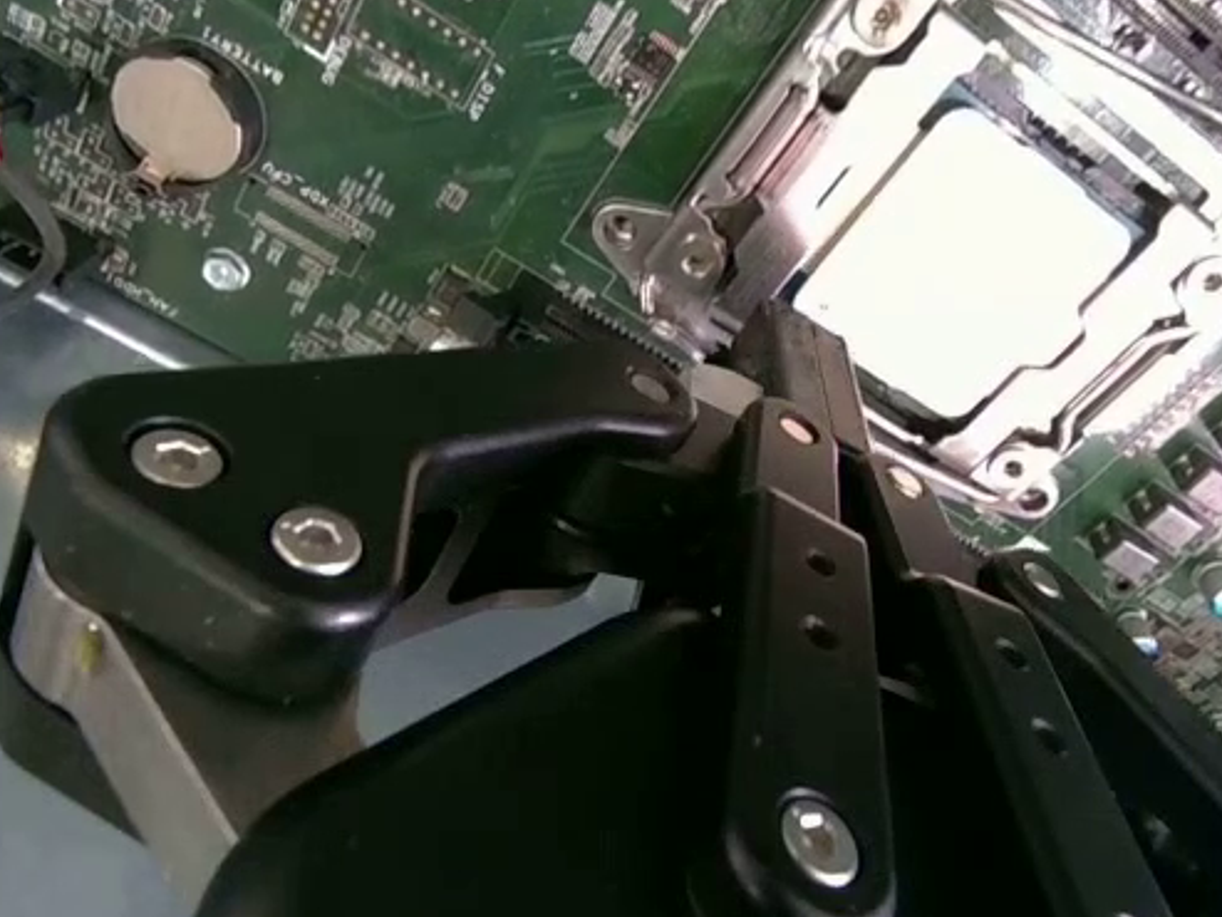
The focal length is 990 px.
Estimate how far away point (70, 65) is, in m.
0.152
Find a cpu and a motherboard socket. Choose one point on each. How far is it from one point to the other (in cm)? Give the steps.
Cpu: at (962, 256), depth ≈ 15.5 cm
Motherboard socket: at (848, 26), depth ≈ 13.9 cm
Offset across the image ≈ 3.6 cm
Depth offset = 15.5 - 13.9 = 1.6 cm
Total distance = sqrt(offset across the image^2 + depth offset^2) = sqrt(3.6^2 + 1.6^2) = 3.9 cm
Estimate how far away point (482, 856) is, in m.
0.060
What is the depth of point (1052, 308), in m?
0.160
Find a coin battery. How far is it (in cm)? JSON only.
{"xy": [179, 115], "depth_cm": 14.9}
